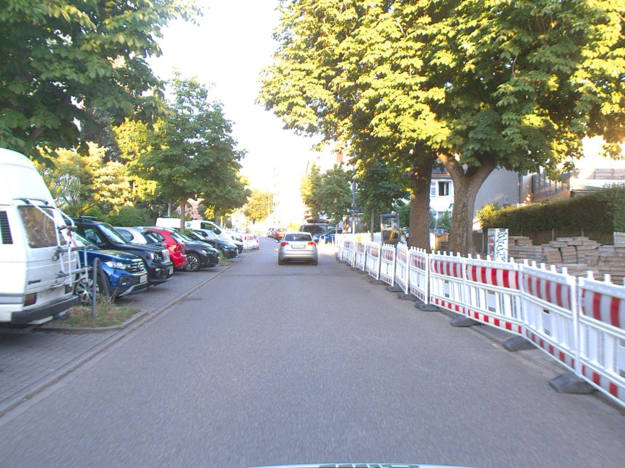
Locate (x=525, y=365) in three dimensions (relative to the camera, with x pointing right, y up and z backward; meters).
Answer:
(2.51, -1.48, -7.36)

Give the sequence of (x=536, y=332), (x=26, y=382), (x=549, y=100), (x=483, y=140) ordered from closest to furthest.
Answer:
1. (x=26, y=382)
2. (x=536, y=332)
3. (x=483, y=140)
4. (x=549, y=100)

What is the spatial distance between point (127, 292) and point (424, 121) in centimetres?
1039

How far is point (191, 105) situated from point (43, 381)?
22.8 metres

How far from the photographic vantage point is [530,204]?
86.3 feet

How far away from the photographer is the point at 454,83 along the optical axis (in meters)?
18.4

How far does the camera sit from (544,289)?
7592mm

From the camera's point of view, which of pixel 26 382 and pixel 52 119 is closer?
pixel 26 382

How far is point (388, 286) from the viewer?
17000 millimetres

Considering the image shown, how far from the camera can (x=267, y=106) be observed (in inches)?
832

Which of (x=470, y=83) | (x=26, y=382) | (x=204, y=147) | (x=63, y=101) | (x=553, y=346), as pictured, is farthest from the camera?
(x=204, y=147)

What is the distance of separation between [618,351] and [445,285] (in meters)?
6.51

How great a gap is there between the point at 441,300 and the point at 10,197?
7.84 m

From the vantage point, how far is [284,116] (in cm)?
2001

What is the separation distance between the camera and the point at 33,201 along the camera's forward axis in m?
8.25

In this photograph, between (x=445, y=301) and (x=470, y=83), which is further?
(x=470, y=83)

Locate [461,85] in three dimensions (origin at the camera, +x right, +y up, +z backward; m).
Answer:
(4.54, 4.30, -19.01)

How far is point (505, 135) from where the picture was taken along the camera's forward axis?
18608mm

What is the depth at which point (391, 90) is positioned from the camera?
60.3ft

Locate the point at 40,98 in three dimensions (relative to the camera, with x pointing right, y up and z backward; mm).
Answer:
(-5147, 2454, -12119)

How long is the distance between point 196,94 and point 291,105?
26.4ft

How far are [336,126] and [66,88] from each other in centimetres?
1532

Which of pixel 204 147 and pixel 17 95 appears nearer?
pixel 17 95
